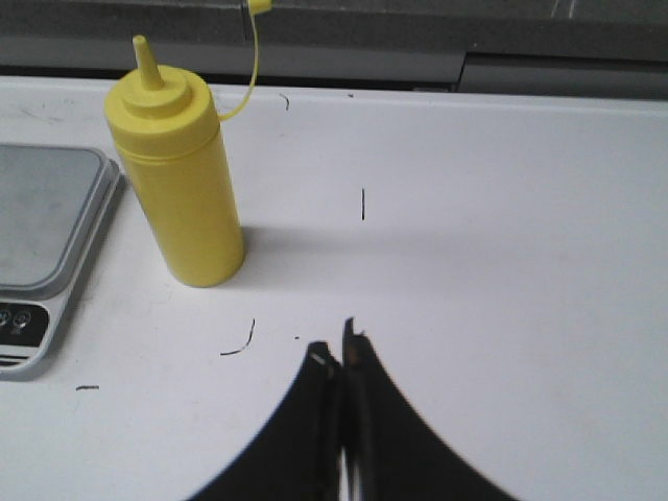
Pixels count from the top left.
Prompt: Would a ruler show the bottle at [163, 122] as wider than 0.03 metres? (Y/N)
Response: Y

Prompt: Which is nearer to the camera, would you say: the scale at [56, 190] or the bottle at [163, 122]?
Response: The bottle

